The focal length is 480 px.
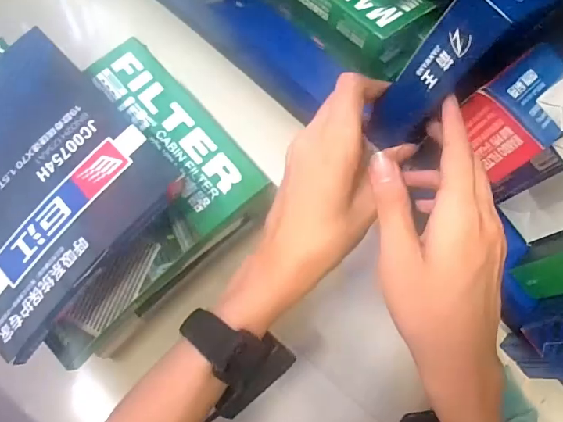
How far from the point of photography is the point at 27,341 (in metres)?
0.34

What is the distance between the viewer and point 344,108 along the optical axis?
300 millimetres

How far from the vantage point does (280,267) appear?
30.5 centimetres

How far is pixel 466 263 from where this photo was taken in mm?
247

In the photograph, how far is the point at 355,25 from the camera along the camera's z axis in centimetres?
42.3

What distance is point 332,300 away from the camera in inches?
21.66

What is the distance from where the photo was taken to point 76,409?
477mm

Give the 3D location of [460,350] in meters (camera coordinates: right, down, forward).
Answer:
(0.098, 0.075, 0.243)

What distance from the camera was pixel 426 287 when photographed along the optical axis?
25.1 centimetres

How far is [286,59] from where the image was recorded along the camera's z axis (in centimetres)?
54.9
